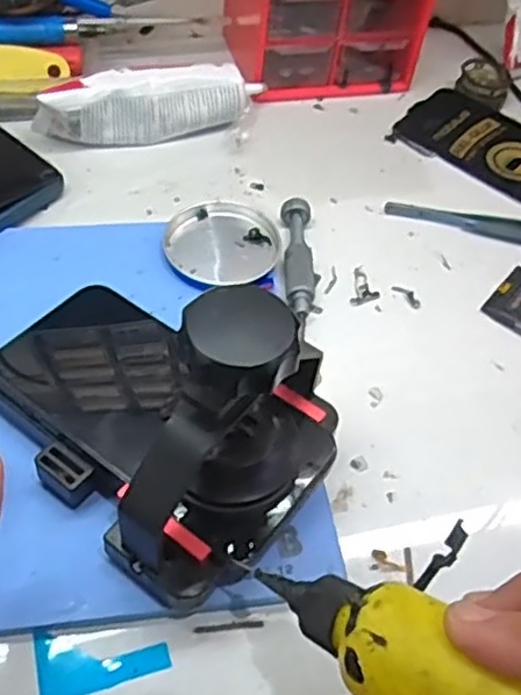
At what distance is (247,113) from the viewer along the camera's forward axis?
0.482m

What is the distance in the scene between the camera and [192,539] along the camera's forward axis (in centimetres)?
27.3

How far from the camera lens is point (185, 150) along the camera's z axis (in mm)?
473

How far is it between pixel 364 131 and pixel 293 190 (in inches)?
3.47

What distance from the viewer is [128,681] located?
0.897 ft

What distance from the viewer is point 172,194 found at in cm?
44.7

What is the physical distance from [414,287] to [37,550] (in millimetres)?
242

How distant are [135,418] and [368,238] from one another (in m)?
0.201

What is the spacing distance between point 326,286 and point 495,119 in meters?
0.222

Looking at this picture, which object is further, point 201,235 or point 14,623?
point 201,235

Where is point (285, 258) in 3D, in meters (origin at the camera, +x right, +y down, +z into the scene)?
(0.014, -0.050, 0.405)

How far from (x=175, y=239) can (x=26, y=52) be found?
0.583 ft

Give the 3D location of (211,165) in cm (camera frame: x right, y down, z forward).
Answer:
(-3.2, -11.8, 46.5)

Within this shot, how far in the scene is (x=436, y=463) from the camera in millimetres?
345

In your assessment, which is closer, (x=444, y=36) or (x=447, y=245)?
(x=447, y=245)

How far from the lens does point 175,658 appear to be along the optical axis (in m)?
0.280

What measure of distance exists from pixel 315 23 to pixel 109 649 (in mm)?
414

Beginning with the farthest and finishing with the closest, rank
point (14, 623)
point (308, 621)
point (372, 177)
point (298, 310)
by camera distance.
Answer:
1. point (372, 177)
2. point (298, 310)
3. point (14, 623)
4. point (308, 621)

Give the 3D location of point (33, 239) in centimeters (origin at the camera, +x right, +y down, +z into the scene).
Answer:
(-12.8, -6.1, 40.4)

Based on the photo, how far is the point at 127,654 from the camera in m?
0.279

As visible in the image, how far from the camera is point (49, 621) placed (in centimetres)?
27.9

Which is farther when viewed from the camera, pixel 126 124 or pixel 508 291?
pixel 126 124

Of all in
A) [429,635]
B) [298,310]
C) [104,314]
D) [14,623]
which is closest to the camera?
[429,635]
